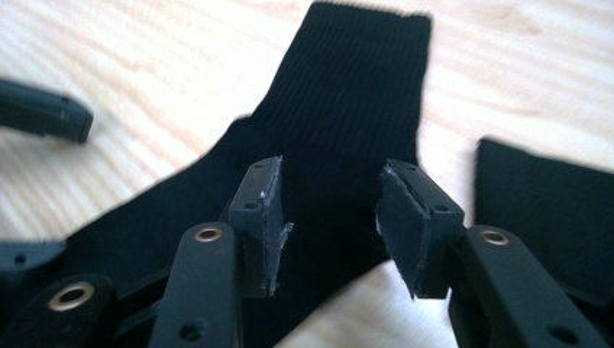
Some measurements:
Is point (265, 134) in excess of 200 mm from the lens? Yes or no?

no

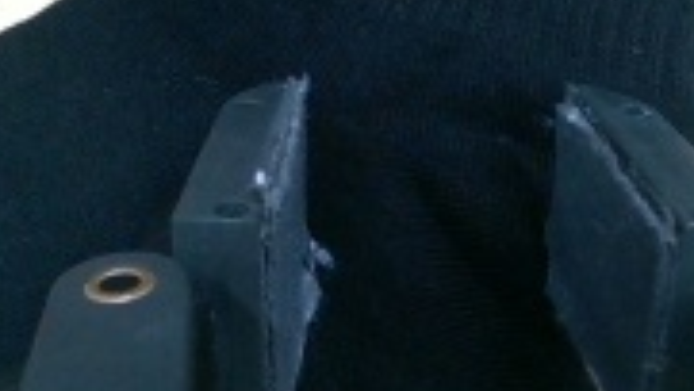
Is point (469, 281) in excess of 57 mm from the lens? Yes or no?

yes

